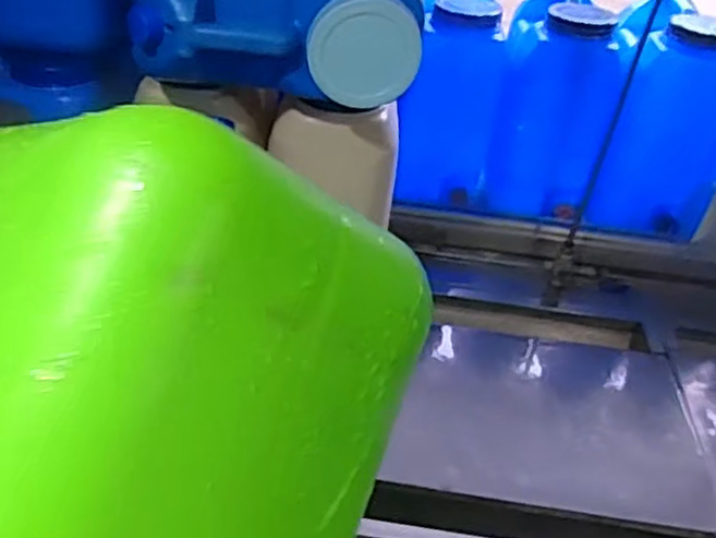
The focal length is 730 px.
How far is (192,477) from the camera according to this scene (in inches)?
8.59

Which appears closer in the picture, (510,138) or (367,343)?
(367,343)

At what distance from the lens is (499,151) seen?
59.62 inches

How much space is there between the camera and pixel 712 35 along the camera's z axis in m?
1.34

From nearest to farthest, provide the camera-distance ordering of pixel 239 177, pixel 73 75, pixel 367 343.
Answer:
1. pixel 239 177
2. pixel 367 343
3. pixel 73 75

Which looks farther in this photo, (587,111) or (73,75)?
(587,111)

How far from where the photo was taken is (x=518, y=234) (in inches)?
59.57

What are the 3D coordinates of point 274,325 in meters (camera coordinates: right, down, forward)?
(-0.028, 0.018, 0.238)

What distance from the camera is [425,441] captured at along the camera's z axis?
112.0 cm

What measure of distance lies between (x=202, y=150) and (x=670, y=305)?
4.244 feet

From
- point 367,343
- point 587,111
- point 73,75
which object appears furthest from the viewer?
point 587,111

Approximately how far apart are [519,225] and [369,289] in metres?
1.30

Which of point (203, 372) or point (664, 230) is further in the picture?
point (664, 230)

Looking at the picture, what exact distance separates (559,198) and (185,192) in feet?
4.59

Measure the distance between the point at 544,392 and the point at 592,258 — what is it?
0.43 metres

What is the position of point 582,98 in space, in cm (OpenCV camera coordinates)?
(42.7, -32.6, 142.6)

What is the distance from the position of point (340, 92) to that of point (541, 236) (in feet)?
2.58

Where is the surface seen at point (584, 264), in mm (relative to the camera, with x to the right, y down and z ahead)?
(453, -10, 1510)

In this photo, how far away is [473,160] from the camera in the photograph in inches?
60.22

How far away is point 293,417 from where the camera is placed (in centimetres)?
24.5

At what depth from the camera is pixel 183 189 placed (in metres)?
0.22

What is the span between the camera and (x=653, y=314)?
136.4 cm

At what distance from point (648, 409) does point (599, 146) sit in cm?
53.3
